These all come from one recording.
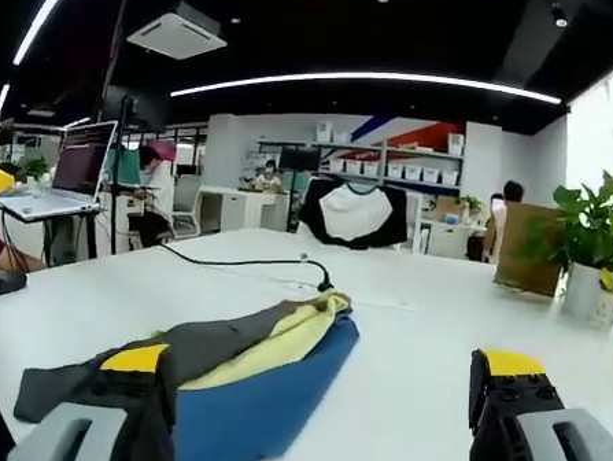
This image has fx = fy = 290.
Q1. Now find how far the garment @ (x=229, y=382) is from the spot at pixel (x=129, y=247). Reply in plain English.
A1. Measured point to point, the spot at pixel (x=129, y=247) and the garment @ (x=229, y=382) are 233.8cm apart.

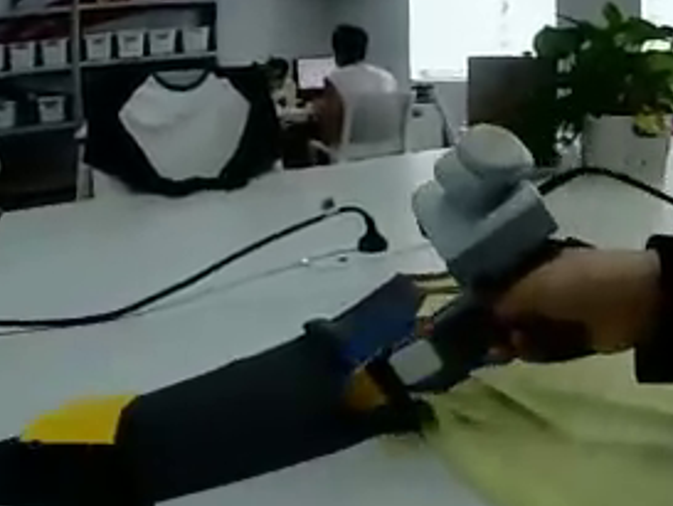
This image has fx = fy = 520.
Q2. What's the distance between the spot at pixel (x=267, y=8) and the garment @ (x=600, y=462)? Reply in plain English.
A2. The distance from the spot at pixel (x=267, y=8) to the garment @ (x=600, y=462) is 548.6cm.

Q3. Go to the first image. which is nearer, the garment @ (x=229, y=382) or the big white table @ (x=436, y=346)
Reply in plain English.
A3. The nearer to the camera, of the garment @ (x=229, y=382) and the big white table @ (x=436, y=346), is the garment.

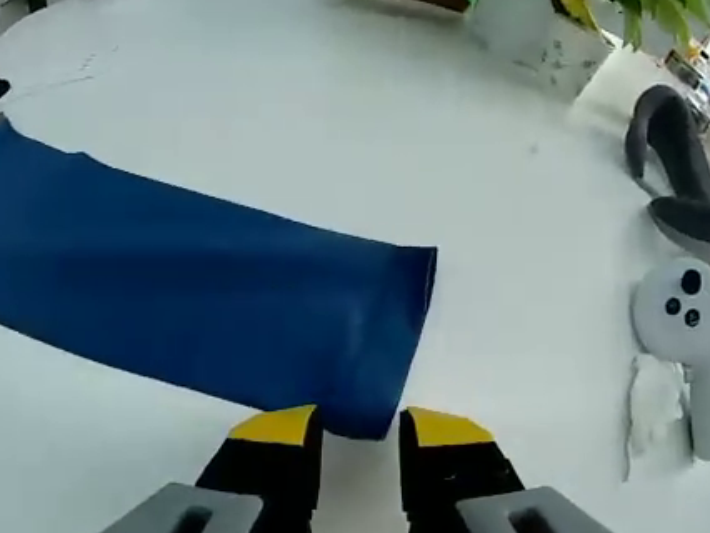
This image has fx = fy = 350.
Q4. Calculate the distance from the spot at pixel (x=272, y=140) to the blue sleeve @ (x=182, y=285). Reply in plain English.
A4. Straight-line distance, the spot at pixel (x=272, y=140) to the blue sleeve @ (x=182, y=285): 10.7cm.

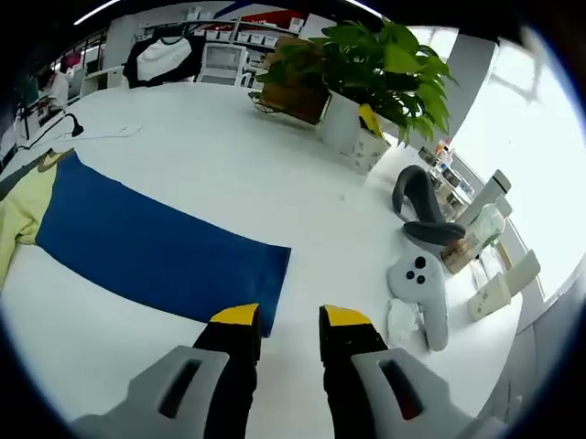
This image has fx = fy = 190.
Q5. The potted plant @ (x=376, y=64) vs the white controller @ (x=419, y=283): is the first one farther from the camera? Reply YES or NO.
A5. YES

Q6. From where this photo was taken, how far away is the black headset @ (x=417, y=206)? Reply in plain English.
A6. The camera is separated from the black headset @ (x=417, y=206) by 33.1cm.

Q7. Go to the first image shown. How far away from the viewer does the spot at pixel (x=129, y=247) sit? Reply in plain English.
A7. Measured from the camera, the spot at pixel (x=129, y=247) is 213.5cm away.

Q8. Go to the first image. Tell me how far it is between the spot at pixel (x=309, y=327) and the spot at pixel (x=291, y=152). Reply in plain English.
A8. The real-world distance between the spot at pixel (x=309, y=327) and the spot at pixel (x=291, y=152) is approximately 394.0cm.

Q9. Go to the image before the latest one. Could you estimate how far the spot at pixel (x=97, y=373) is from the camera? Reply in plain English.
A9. The camera sees the spot at pixel (x=97, y=373) at a depth of 11.9cm.

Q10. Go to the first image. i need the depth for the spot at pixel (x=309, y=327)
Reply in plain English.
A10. The scene depth at the spot at pixel (x=309, y=327) is 40.4cm.

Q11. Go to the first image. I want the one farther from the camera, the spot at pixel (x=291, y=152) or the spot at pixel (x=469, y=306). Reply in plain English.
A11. Between the spot at pixel (x=291, y=152) and the spot at pixel (x=469, y=306), the greater distance from the camera belongs to the spot at pixel (x=291, y=152).

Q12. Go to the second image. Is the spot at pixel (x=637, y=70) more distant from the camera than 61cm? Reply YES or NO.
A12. YES

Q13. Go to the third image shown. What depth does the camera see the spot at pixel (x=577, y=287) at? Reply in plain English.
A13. The depth of the spot at pixel (x=577, y=287) is 17.1cm.

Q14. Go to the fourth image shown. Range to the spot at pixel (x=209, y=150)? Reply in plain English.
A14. The depth of the spot at pixel (x=209, y=150) is 27.5cm.

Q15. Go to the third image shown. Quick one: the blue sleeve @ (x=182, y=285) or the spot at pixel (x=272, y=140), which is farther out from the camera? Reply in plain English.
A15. From the camera's viewpoint, the farther of the spot at pixel (x=272, y=140) and the blue sleeve @ (x=182, y=285) is the spot at pixel (x=272, y=140).

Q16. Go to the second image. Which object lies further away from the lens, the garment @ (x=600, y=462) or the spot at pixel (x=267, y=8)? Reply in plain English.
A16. Between the garment @ (x=600, y=462) and the spot at pixel (x=267, y=8), the greater distance from the camera belongs to the spot at pixel (x=267, y=8).

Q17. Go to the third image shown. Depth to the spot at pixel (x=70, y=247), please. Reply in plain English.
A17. The spot at pixel (x=70, y=247) is at a depth of 14.6cm.

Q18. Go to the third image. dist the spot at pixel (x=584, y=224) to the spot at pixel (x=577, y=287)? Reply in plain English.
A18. distance from the spot at pixel (x=584, y=224) to the spot at pixel (x=577, y=287) is roughly 5.6cm

